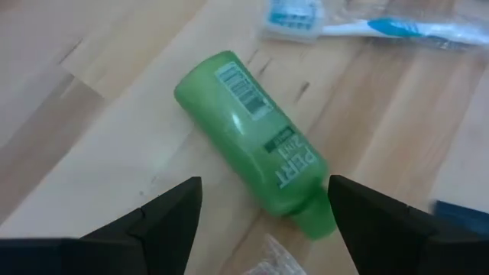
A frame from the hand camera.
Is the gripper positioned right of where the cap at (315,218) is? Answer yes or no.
no
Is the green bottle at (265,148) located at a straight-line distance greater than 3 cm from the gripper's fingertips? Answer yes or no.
no
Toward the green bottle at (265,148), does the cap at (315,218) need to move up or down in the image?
up
